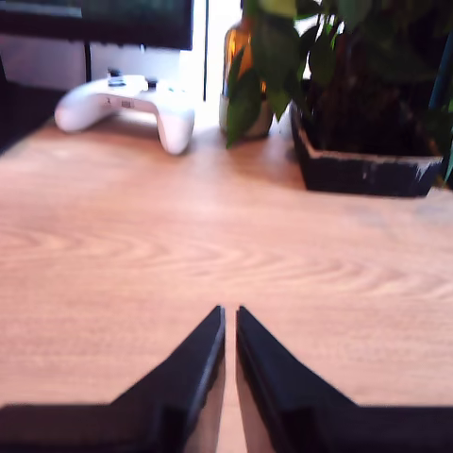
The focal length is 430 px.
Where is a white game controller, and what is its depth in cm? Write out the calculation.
Location: (92, 101)
Edges: (65, 95), (193, 122)
Size in pixels = √((193 − 65)² + (122 − 95)²) = 131 px
True size ≈ 14.9 cm
Distance = focal length × true size / size in pixels = 430 × 14.9 / 131 = 48.9 cm
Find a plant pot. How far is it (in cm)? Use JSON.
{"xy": [385, 175], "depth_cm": 39.1}
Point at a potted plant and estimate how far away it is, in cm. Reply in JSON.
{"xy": [362, 142], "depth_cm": 46.0}
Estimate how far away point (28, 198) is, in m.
0.374
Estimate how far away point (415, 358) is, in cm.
25.9
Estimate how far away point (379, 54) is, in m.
0.365
